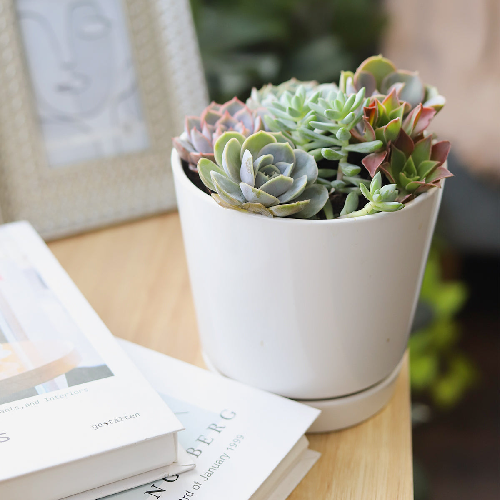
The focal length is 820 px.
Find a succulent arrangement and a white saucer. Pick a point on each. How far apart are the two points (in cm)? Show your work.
Succulent arrangement: at (321, 145), depth ≈ 47.3 cm
White saucer: at (347, 403), depth ≈ 50.7 cm
Difference in the image plane ≈ 15.7 cm
Depth difference = 50.7 - 47.3 = 3.4 cm
Total distance = sqrt(difference in the image plane^2 + depth difference^2) = sqrt(15.7^2 + 3.4^2) = 16.1 cm
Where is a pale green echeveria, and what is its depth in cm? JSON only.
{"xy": [263, 176], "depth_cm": 43.5}
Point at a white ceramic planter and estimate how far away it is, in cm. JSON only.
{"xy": [305, 294], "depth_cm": 44.9}
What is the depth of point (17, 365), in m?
0.468
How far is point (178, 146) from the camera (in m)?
0.491
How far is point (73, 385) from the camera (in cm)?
45.6
